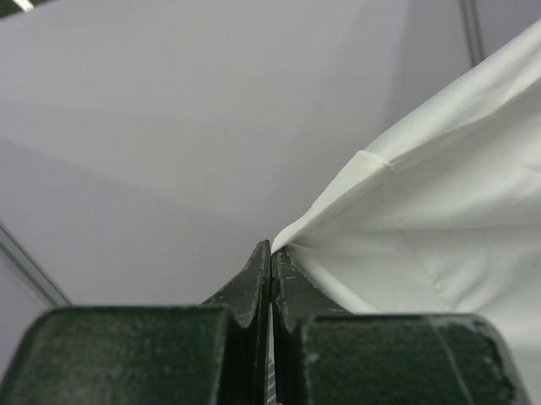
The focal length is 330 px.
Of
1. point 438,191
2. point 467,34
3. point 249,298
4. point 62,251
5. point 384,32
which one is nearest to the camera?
point 249,298

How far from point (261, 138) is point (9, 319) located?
601 millimetres

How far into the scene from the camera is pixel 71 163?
660 millimetres

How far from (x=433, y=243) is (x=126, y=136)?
2.183 ft

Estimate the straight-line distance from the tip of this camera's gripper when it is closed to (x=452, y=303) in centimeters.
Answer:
10.3

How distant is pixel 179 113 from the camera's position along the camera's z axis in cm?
70.6

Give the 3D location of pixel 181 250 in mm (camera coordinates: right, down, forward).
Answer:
(-221, 109, 779)

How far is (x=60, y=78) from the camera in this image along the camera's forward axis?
2.036ft

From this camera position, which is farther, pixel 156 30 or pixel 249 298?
pixel 156 30

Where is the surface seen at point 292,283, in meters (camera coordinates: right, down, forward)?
(0.005, 0.022, 0.092)

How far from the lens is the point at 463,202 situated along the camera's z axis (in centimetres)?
15.5

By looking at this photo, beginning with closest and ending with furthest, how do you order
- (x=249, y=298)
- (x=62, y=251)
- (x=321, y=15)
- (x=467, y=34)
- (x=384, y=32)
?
(x=249, y=298), (x=62, y=251), (x=321, y=15), (x=384, y=32), (x=467, y=34)

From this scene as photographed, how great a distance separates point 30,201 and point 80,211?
9.0 cm

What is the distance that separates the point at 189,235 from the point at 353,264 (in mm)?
665

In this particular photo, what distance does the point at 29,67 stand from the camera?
602mm

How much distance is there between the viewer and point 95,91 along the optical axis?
0.645 meters

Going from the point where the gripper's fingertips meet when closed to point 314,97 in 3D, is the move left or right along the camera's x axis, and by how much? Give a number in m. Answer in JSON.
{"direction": "right", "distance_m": 0.094}

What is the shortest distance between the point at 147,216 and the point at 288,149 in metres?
0.362

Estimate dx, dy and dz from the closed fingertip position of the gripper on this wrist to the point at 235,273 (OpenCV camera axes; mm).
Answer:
(-100, 159, 691)

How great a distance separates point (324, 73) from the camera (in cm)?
78.9

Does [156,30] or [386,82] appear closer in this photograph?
[156,30]

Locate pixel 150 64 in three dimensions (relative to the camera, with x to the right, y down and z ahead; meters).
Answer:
(-0.252, -0.283, 0.666)

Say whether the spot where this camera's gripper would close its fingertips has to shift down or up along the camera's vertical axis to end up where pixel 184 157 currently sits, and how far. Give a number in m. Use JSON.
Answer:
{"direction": "up", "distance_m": 0.121}

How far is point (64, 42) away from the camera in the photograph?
610 mm

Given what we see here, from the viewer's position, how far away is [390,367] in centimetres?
3.0

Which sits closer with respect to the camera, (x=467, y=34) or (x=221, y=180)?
(x=221, y=180)

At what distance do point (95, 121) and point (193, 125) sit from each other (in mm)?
193
